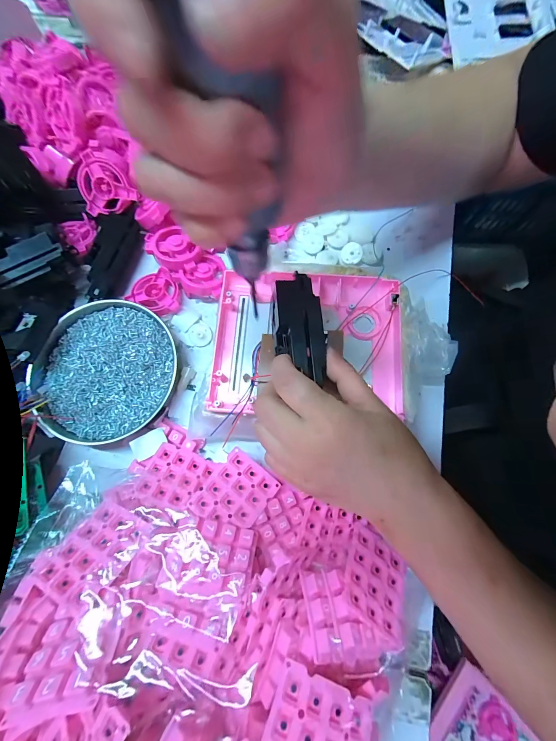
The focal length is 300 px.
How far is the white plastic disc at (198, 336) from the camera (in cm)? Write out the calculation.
Edges: (199, 321), (199, 348)
Actual size ≈ 2.8 cm
Size in the image = 348 - 321 = 27 px
Distance from the camera = focal length × actual size / size in the image = 300 × 2.8 / 27 = 31.1 cm
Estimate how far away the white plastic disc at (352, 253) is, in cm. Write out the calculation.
Edges: (351, 241), (351, 265)
Actual size ≈ 2.6 cm
Size in the image = 265 - 241 = 24 px
Distance from the camera = focal length × actual size / size in the image = 300 × 2.6 / 24 = 32.5 cm
